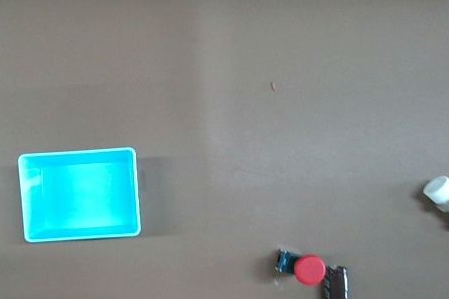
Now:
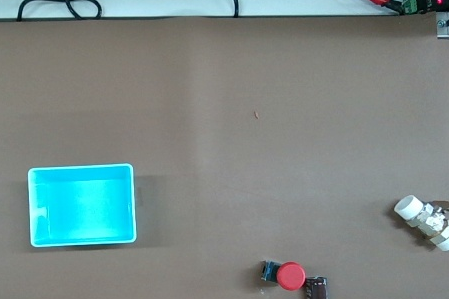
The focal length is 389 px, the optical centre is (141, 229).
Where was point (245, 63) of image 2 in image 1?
[261, 25]
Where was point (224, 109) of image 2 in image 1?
[237, 80]
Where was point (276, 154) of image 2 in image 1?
[295, 131]
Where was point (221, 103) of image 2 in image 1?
[234, 73]
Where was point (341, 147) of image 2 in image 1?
[368, 122]
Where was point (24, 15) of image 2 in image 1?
out of view
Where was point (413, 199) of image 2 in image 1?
[446, 181]
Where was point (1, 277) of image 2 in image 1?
out of view
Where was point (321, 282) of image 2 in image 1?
[341, 272]
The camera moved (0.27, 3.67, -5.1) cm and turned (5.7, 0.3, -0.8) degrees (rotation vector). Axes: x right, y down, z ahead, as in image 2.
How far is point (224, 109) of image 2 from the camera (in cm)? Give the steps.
Match in image 1: (237, 80)
Lens distortion: small
With the camera's turn undone = (237, 80) rotated by (-5.7, -0.3, 0.8) degrees = (234, 124)
Shift in y = 124 - 109 = 15 px
Pixels from centre = 124 - 229 = -105 px
Depth = (focal length * move down - pixels from centre * move ahead) / shift = (389 * 3.67 - (-105) * (-5.1)) / 15 = (1427.63 - 535.5) / 15 = 892.13 / 15 = 59.5 cm
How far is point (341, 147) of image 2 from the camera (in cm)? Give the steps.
Match in image 1: (368, 122)
Lens distortion: small
With the camera's turn undone = (368, 122) rotated by (-5.7, -0.3, 0.8) degrees = (362, 166)
Shift in x = 362 - 341 = 21 px
Pixels from centre = 362 - 141 = 221 px
Depth = (focal length * move right - pixels from centre * move ahead) / shift = (389 * 0.27 - 221 * (-5.1)) / 21 = (105.03 - (-1127.1)) / 21 = 1232.13 / 21 = 58.7 cm
